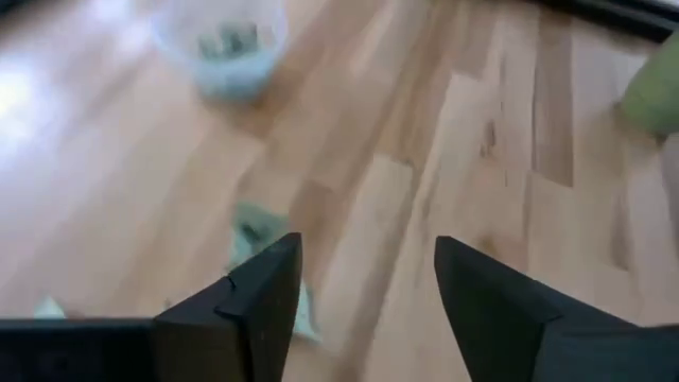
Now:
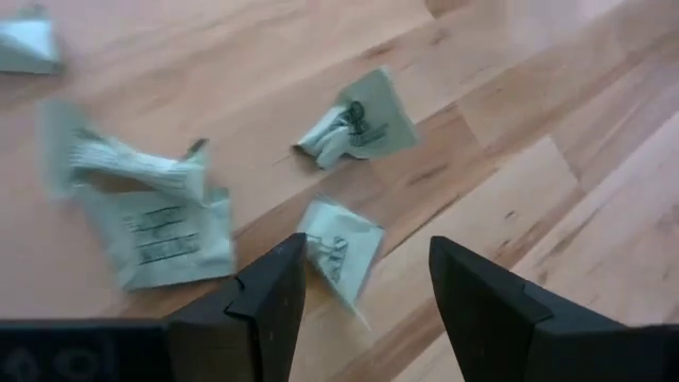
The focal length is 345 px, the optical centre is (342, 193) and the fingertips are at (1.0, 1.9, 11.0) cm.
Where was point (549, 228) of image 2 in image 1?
[411, 205]
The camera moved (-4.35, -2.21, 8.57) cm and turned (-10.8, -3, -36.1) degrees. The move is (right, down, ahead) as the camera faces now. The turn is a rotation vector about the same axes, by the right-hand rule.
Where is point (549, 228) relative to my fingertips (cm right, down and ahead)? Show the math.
Same point in image 1: (411, 205)
Lens distortion: small
Without the rotation = (411, 205) rotated by (10.8, 3, 36.1) degrees = (428, 188)
Parallax in x = 428 − 549 = -121 px
Pixels from centre = 428 − 342 = 86 px
Depth = (focal length × move right − pixels from centre × move ahead) / parallax = (345 × (-4.35) − 86 × 8.57) / (-121) = (-1500.75 − 737.02) / (-121) = -2237.77 / (-121) = 18.5 cm
Right of the camera = (x − centre x) × depth / focal length = (549 − 342) × 18.5 / 345 = 11.1 cm
Down from the camera = (y − centre y) × depth / focal length = (228 − 193) × 18.5 / 345 = 1.9 cm
Offset = (right, down, depth) − fingertips = (11.1, 1.9, 18.5) − (1.0, 1.9, 11.0) = (10.1, 0.0, 7.5) cm
If I closed now, would that point be between the fingertips? no
